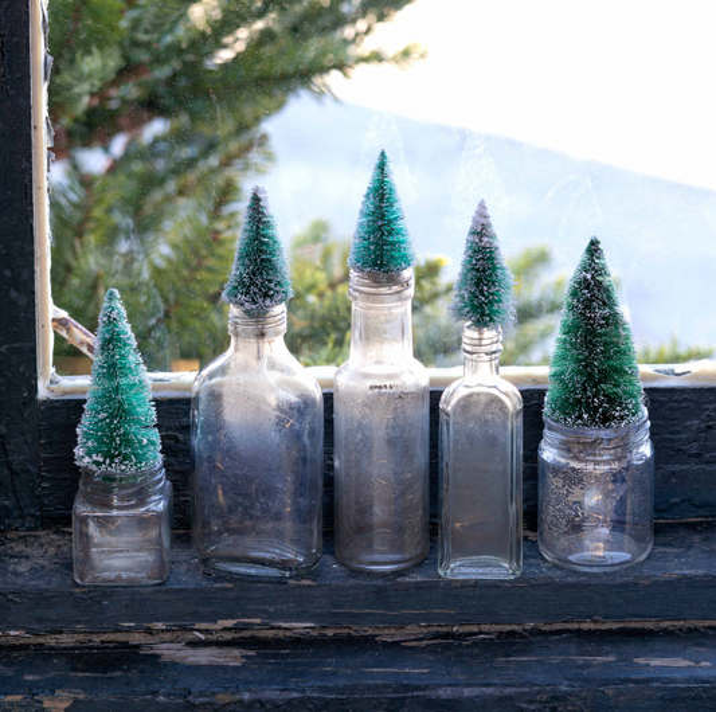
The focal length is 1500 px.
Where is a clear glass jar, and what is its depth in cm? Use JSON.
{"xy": [382, 433], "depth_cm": 80.3}
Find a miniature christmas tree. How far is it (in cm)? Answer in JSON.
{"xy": [594, 353], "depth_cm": 79.2}
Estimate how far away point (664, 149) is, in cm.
83.7
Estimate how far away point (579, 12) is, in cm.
82.0
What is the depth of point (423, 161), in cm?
84.1
